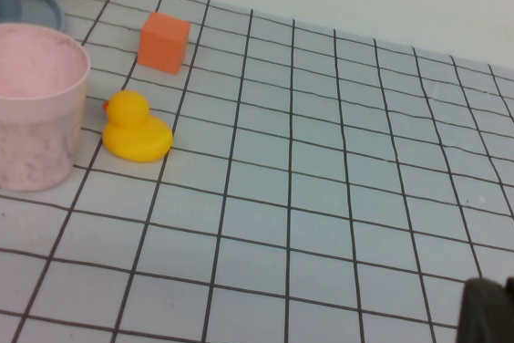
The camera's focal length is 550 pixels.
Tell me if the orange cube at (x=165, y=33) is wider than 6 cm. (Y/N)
N
